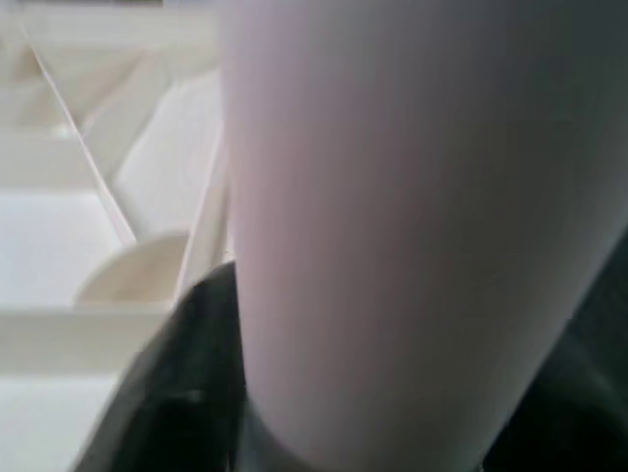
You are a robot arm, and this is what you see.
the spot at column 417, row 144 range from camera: 0.045 m
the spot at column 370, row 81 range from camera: 0.043 m
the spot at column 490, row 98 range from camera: 0.042 m
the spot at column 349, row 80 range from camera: 0.043 m
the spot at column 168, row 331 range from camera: 0.063 m
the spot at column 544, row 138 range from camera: 0.044 m
